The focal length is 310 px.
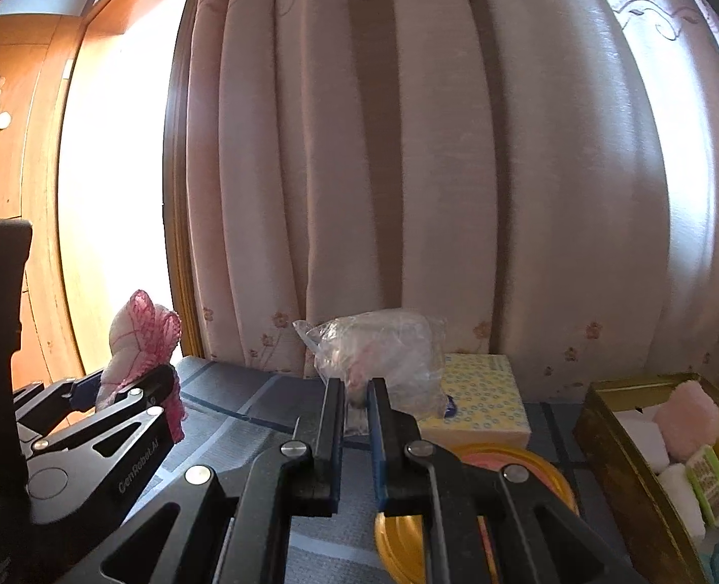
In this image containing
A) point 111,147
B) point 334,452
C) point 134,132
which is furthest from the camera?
point 111,147

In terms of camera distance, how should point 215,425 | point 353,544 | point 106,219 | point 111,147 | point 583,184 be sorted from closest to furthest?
point 353,544 → point 583,184 → point 215,425 → point 111,147 → point 106,219

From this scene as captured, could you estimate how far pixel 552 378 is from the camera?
28.5cm

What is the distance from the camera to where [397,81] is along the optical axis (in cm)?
24.7

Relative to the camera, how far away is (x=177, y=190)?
402mm

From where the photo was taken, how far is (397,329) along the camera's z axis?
0.450 ft

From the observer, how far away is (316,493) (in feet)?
0.206

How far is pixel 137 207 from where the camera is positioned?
689 millimetres

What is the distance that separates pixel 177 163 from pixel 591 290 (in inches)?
22.10

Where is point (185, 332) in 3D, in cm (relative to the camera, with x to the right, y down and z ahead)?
(-28.8, 6.4, 45.8)

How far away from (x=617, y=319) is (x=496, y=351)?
0.142 metres

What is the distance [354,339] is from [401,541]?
0.104 metres

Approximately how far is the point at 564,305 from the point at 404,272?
0.547 feet

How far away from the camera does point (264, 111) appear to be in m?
0.278

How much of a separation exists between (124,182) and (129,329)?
2.799ft

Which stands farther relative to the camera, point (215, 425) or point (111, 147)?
point (111, 147)

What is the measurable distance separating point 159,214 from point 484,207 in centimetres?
48.1

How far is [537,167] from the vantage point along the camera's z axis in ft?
0.760

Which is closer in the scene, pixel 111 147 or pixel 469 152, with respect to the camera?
pixel 469 152

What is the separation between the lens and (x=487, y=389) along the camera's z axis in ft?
0.740

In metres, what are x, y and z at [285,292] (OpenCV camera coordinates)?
(-0.081, 0.000, 0.337)

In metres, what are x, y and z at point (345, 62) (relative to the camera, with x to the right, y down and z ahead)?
(-0.011, -0.217, 0.237)

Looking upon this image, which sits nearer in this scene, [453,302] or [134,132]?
[453,302]
